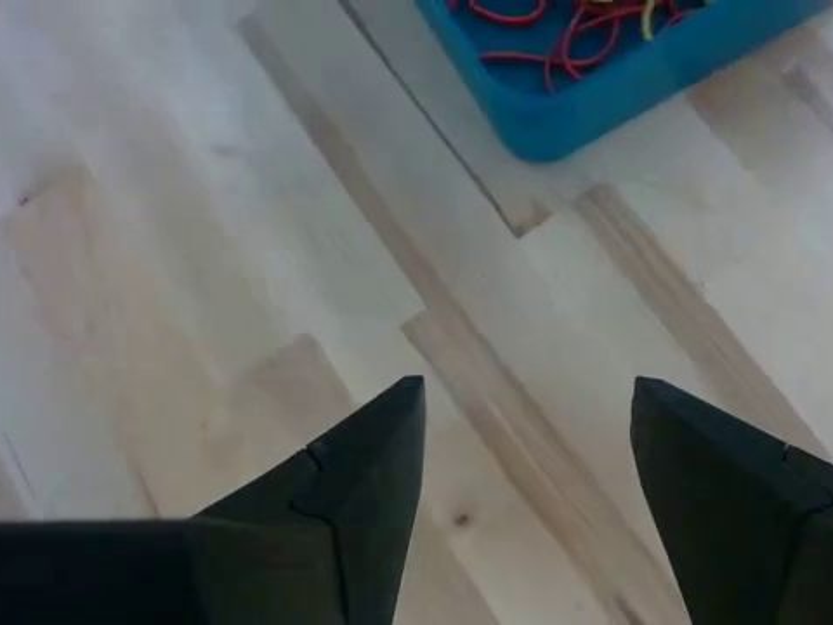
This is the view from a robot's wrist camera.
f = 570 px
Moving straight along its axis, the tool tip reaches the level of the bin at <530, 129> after 10 cm.
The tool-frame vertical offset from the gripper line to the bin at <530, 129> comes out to 5 cm up.
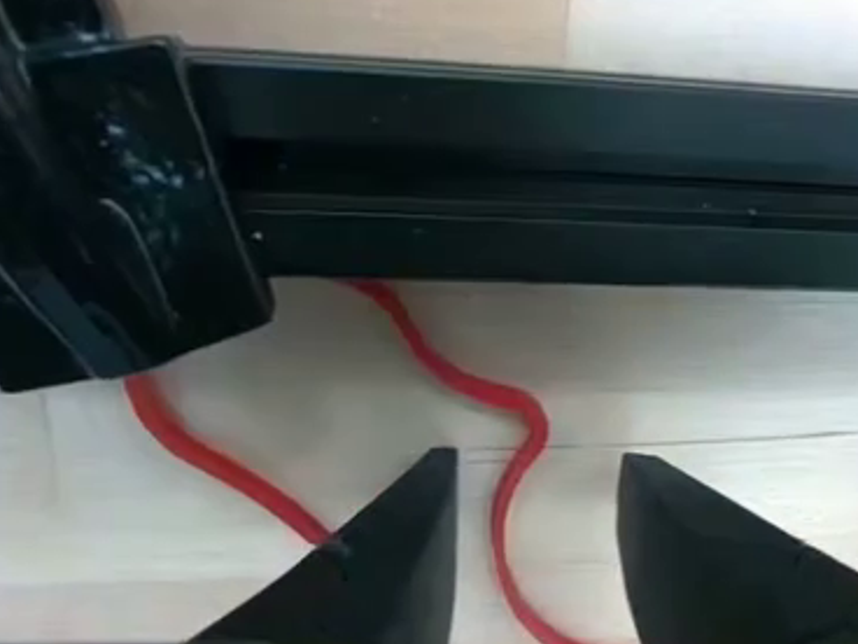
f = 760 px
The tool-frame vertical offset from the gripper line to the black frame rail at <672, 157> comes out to 5 cm up.
